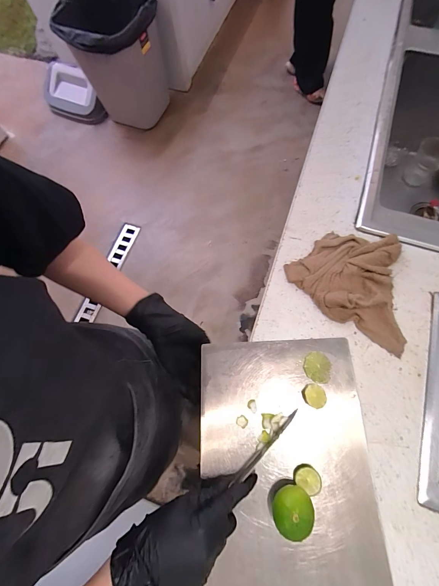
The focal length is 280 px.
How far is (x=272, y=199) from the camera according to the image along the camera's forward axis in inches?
53.95

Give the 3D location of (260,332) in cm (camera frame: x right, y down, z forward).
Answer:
(6.6, 6.0, 44.7)

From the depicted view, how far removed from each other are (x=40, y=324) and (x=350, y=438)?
0.40 m

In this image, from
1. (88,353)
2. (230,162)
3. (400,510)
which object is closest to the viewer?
(88,353)

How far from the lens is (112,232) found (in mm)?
1406

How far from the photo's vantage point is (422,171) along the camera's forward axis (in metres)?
0.77

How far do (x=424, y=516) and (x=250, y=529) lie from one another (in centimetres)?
22.0

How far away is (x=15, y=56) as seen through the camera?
1750 millimetres

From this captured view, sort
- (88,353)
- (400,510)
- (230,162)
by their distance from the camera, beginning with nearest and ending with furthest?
(88,353)
(400,510)
(230,162)

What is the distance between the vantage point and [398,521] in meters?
0.36

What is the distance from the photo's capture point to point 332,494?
37.7 cm

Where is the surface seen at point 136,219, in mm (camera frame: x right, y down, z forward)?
(-417, -387, 1418)

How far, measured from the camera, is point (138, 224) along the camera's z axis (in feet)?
4.62

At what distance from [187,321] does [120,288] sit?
11.4 cm

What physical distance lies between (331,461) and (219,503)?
6.31 inches

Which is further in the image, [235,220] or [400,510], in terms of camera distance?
[235,220]

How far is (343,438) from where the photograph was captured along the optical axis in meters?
0.39

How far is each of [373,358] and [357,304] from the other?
0.08 meters

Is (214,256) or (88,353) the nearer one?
(88,353)

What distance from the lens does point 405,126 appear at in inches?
30.08

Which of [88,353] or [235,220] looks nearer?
[88,353]

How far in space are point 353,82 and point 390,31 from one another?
0.16 m

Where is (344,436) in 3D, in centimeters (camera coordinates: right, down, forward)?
(17.5, 19.5, 39.4)
